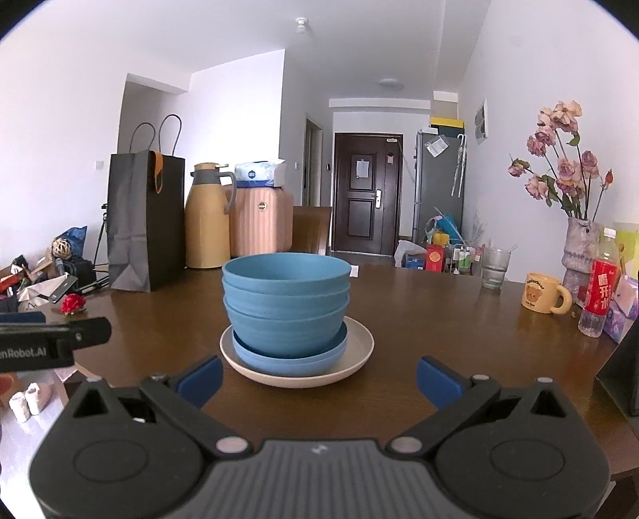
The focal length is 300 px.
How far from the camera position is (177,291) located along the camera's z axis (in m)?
0.637

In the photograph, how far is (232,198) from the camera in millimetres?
823

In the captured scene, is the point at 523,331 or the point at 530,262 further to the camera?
the point at 530,262

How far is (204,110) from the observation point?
10.004 feet

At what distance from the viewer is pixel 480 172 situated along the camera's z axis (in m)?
2.254

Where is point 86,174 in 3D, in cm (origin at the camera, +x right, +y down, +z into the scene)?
(-223.4, -110.7, 204.1)

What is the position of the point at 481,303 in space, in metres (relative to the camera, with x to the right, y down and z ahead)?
(0.377, 0.032, 0.619)

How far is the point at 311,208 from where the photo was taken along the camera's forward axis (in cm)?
117.7

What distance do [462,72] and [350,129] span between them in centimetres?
264.3

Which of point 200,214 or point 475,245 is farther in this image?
point 475,245

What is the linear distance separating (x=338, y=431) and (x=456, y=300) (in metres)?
0.492

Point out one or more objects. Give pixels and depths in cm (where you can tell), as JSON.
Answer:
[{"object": "glass", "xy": [495, 268]}, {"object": "pink ribbed case", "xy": [262, 218], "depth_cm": 88.8}, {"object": "tan thermos jug", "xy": [208, 220], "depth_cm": 80.8}, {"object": "brown table", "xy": [439, 319], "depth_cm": 52.6}, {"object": "black paper bag", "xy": [146, 224], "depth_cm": 57.4}, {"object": "cream plate", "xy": [360, 347]}]

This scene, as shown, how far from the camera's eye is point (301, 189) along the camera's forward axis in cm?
386.3

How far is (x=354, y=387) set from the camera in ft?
1.087

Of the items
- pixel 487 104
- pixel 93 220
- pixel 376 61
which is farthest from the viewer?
pixel 376 61

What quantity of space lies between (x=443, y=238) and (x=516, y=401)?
302.4 centimetres

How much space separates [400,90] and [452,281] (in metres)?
4.223

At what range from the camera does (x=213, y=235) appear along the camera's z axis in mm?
829
